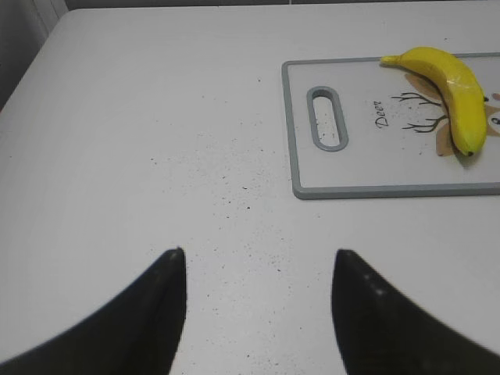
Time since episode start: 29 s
fingertips to the board at column 367, row 168 under 600 mm? Answer: yep
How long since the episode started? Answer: It has been 29 s since the episode started.
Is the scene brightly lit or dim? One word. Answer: Bright
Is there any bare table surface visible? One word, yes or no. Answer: Yes
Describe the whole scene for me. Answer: A pale speckled tabletop fills most of the view, with a grey-rimmed cutting board toward the upper right. A yellow banana rests on the right part of the board. Two blurry dark shapes, likely the gripper's fingers, come in from the bottom edge.
